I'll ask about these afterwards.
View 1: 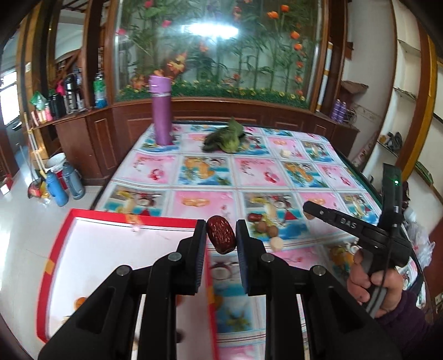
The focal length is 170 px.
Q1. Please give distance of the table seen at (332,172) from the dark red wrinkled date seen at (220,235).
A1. 0.550 metres

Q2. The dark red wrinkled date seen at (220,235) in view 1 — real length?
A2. 0.028 metres

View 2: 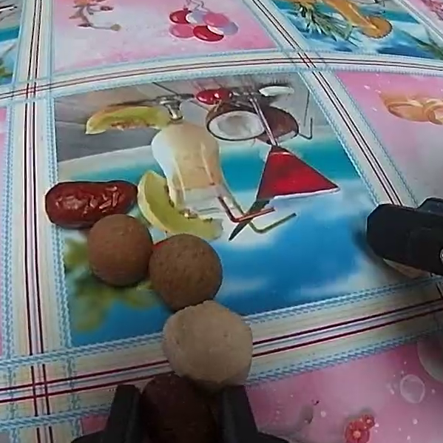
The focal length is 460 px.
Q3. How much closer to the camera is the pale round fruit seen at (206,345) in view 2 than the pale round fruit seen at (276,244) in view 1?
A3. 0.139 metres

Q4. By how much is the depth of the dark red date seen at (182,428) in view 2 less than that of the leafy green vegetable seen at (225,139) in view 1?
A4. 0.357 metres

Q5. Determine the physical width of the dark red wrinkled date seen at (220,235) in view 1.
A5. 0.017 metres

